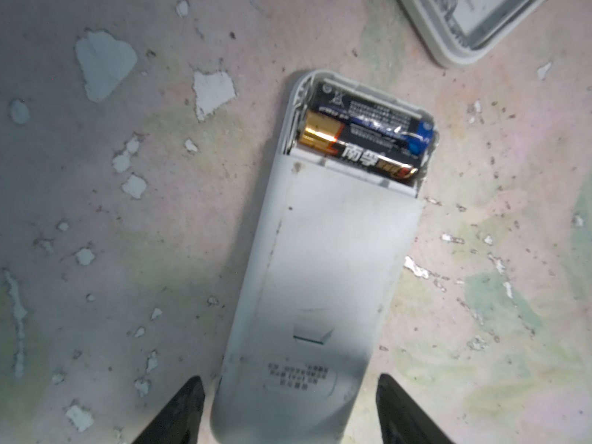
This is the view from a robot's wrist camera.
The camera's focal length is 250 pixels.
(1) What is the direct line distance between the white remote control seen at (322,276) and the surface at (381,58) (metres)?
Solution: 0.077 m.
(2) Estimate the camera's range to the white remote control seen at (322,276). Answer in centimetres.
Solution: 8.5 cm.
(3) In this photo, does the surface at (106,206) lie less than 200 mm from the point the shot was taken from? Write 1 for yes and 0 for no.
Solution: 1
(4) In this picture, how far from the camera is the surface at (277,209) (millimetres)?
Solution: 82 mm.
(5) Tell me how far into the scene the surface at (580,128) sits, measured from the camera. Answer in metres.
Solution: 0.111 m.
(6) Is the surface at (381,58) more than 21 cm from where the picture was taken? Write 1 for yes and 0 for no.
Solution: 0
